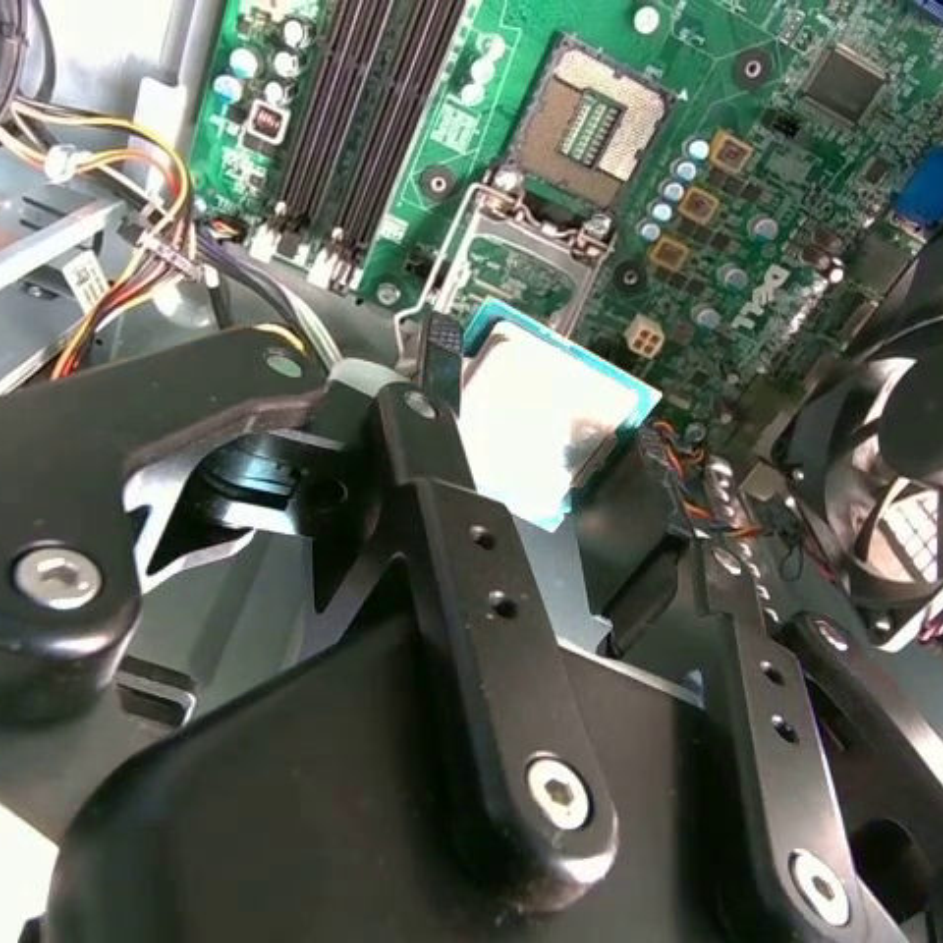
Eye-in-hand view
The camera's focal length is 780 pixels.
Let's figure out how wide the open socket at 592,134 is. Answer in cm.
4.0 cm
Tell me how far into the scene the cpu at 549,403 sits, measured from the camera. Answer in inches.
5.7 in
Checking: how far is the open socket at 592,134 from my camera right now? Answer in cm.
25.2 cm
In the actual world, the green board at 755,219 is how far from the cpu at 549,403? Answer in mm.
158 mm
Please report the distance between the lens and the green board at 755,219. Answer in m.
0.262 m
